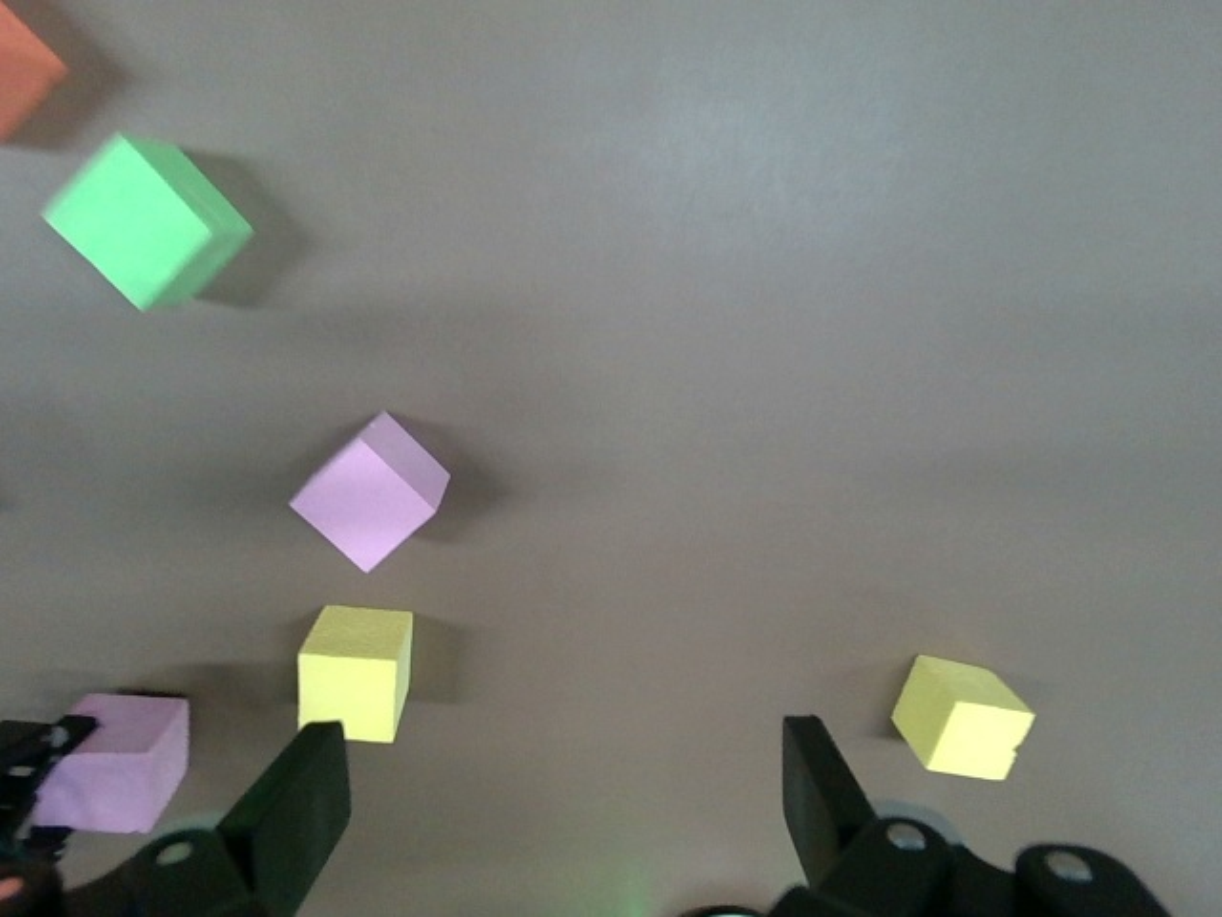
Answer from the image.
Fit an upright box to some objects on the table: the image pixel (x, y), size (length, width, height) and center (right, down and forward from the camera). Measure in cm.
1. green cube: [140, 213]; [6.9, 6.5, 6.3]; [-24.2, -12.8, 40.2] cm
2. purple cube: [380, 488]; [6.7, 6.1, 6.3]; [-14.2, 1.6, 45.5] cm
3. yellow cube: [957, 717]; [6.9, 6.5, 5.9]; [25.3, 18.5, 53.9] cm

